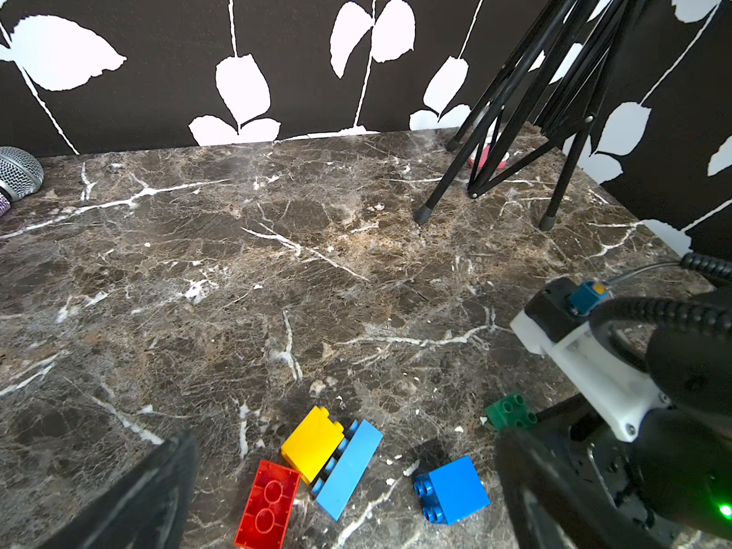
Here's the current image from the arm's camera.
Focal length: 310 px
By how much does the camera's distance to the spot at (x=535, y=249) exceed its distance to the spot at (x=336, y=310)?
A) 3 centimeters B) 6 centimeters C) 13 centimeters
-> C)
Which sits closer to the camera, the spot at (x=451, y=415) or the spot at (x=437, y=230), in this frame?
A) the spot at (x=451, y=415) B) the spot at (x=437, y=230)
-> A)
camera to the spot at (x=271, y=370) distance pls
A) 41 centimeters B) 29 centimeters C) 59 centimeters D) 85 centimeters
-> B)
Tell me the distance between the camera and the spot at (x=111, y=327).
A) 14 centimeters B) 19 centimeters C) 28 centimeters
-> C)
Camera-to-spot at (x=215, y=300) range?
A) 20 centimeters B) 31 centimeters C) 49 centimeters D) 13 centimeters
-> B)
